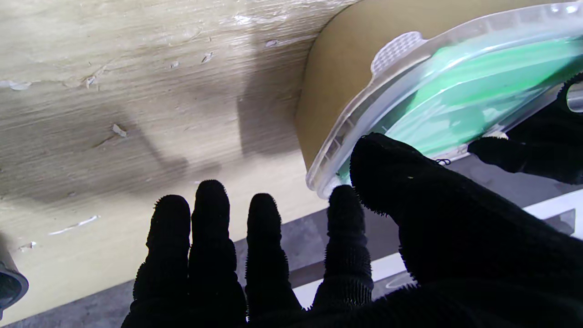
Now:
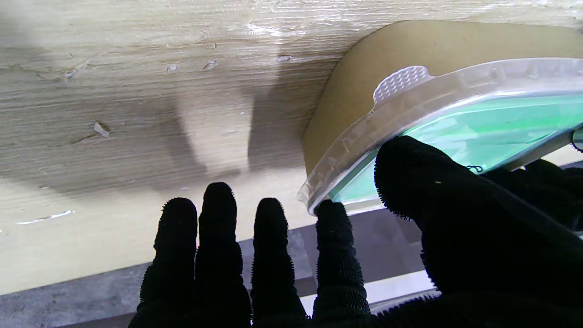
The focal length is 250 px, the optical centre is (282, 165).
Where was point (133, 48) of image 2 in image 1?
[141, 50]
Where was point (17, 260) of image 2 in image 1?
[51, 273]
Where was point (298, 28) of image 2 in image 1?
[279, 13]
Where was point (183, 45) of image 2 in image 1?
[182, 42]
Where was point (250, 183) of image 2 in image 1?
[257, 170]
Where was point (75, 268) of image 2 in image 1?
[103, 278]
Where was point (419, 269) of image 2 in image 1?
hidden
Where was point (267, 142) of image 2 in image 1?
[266, 126]
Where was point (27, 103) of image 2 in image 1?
[55, 112]
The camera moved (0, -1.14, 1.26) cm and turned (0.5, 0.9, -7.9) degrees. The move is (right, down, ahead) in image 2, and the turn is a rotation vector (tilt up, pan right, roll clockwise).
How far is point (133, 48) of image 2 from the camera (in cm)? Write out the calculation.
Match in image 1: (141, 50)
Lens distortion: small
Corrected for the turn = (141, 50) rotated by (-0.5, -0.9, 7.9) degrees = (154, 33)
Disparity in x = 154 - 133 = 21 px
Pixels from centre = 154 - 282 = -128 px
Depth = (focal length * move right - pixels from centre * move ahead) / disparity = (250 * 0 - (-128) * 1.26) / 21 = (0 - (-161.28)) / 21 = 161.28 / 21 = 7.7 cm
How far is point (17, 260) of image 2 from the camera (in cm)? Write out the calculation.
Match in image 1: (51, 273)
Lens distortion: too large to triangulate
Estimated depth: about 22.9 cm
